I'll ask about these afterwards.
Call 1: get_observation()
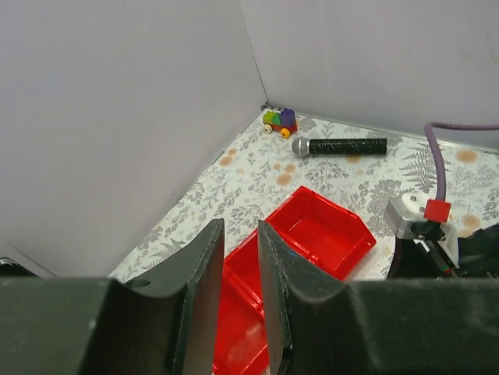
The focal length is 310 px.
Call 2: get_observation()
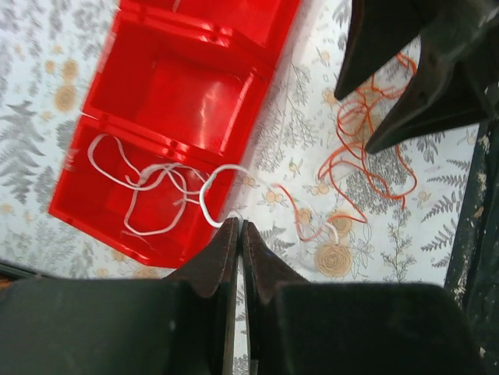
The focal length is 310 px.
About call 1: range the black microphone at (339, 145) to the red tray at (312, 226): 228 mm
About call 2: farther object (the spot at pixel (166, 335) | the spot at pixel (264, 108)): the spot at pixel (264, 108)
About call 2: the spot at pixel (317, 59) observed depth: 352 mm
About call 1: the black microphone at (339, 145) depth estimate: 759 mm
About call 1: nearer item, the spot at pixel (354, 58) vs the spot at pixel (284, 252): the spot at pixel (284, 252)
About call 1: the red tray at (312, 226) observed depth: 671 mm
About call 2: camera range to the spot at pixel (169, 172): 383 mm
